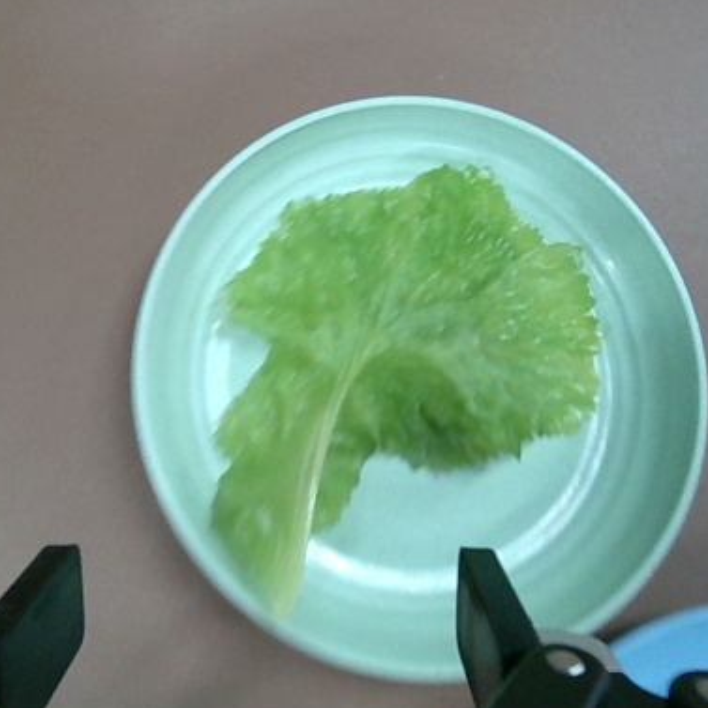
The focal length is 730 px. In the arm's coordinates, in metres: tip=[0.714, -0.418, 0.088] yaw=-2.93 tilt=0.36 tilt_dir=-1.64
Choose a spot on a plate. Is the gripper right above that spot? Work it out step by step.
Plate: pixel (581, 515)
Spot straight below the gripper: (261, 574)
Error right in the image ≈ 0.112 m
Error up in the image ≈ 0.015 m
Image right, in the arm's axes = (cos(yaw), sin(yaw)) = (cos(-2.93), sin(-2.93)) = (-0.978, -0.210)
Image up, in the arm's axes = (-sin(yaw), cos(yaw)) = (0.210, -0.978)
Move = error right × image right + error up × image up = 0.112 × (-0.978, -0.210) + 0.015 × (0.210, -0.978) = (-0.106, -0.038) m
New position = tip + move = (0.714, -0.418) + (-0.106, -0.038) = (0.608, -0.456) m
Length of the move = √((-0.106)² + (-0.038)²) = 0.113 m
Lined up (within 0.02 m)? 0.113 ≥ 0.02, so no
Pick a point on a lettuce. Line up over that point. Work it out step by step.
Lettuce: pixel (430, 331)
Spot straight below the gripper: (261, 574)
Error right in the image ≈ 0.056 m
Error up in the image ≈ 0.076 m
Image right, in the arm's axes = (cos(yaw), sin(yaw)) = (cos(-2.93), sin(-2.93)) = (-0.978, -0.210)
Image up, in the arm's axes = (-sin(yaw), cos(yaw)) = (0.210, -0.978)
Move = error right × image right + error up × image up = 0.056 × (-0.978, -0.210) + 0.076 × (0.210, -0.978) = (-0.039, -0.086) m
New position = tip + move = (0.714, -0.418) + (-0.039, -0.086) = (0.675, -0.504) m
Length of the move = √((-0.039)² + (-0.086)²) = 0.094 m
Lined up already (within 0.02 m)? 0.094 ≥ 0.02, so no
